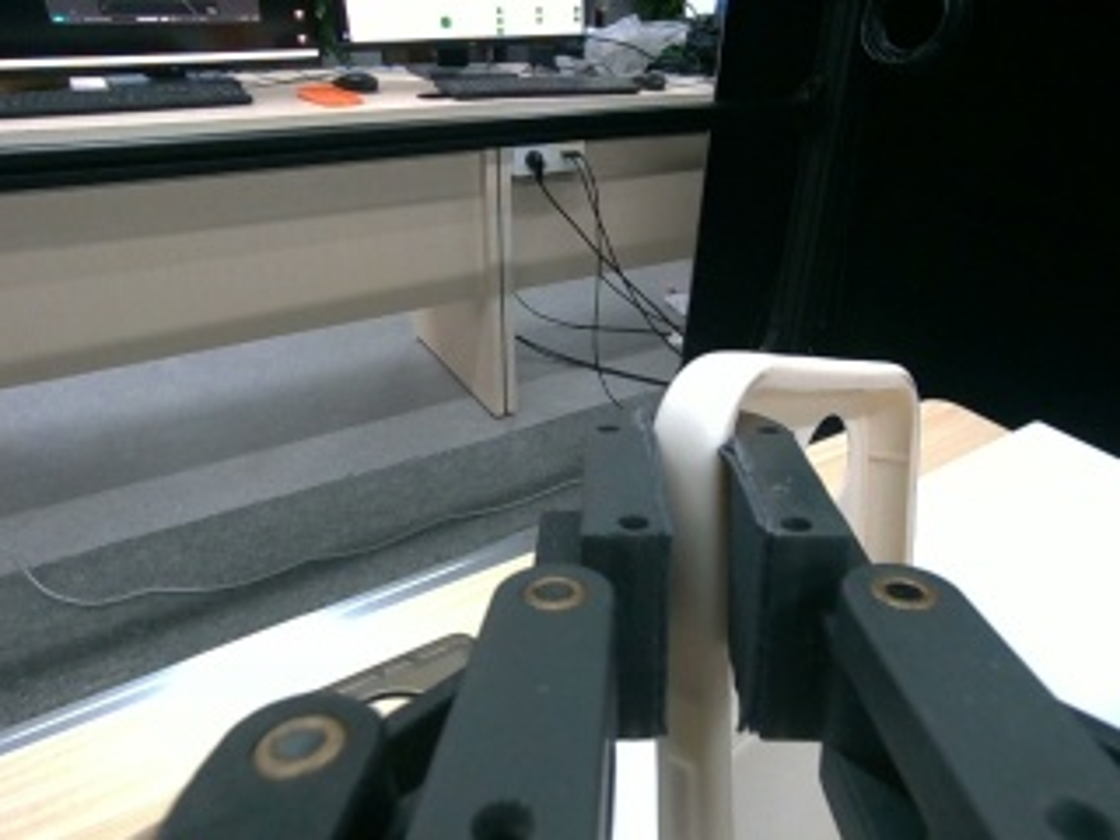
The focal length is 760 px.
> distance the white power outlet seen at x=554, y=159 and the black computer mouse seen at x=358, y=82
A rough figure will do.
422 mm
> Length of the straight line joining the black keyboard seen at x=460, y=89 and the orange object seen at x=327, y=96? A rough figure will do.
269 mm
